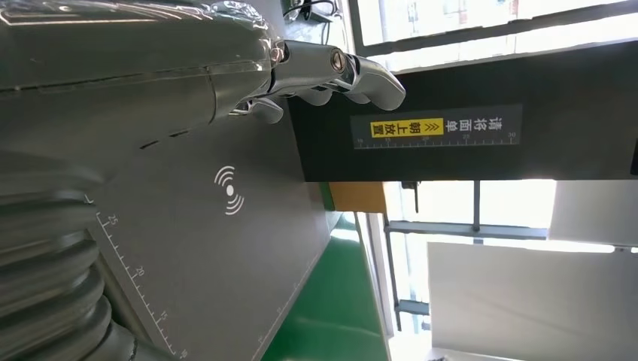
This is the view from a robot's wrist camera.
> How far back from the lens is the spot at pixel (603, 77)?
approx. 26.3 cm
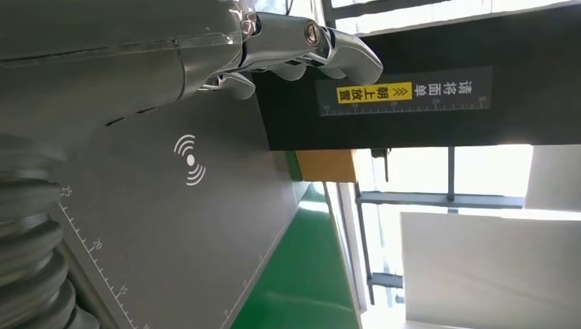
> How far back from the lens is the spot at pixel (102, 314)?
approx. 22.0 cm
